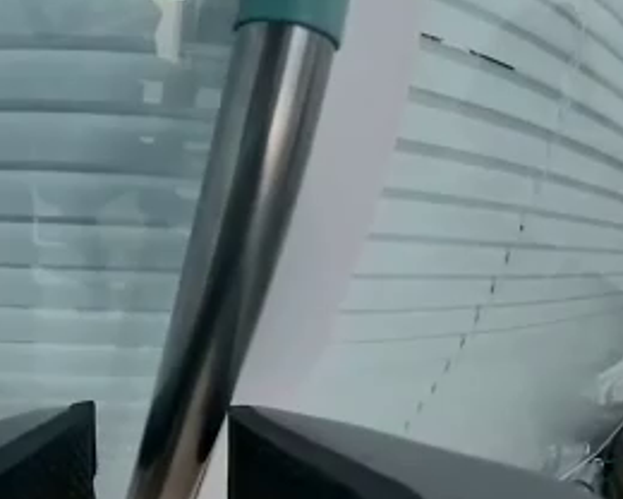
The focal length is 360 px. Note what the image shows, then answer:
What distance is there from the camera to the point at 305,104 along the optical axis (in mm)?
75

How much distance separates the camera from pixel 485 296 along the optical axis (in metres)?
0.253

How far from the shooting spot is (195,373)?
8.2cm

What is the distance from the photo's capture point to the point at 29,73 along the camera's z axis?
0.282 ft

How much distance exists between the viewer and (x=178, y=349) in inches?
3.20

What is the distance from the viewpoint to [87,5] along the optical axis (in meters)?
0.085

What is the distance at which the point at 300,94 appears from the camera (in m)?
0.074

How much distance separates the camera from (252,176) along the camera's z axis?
0.245 ft

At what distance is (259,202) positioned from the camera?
0.251 feet
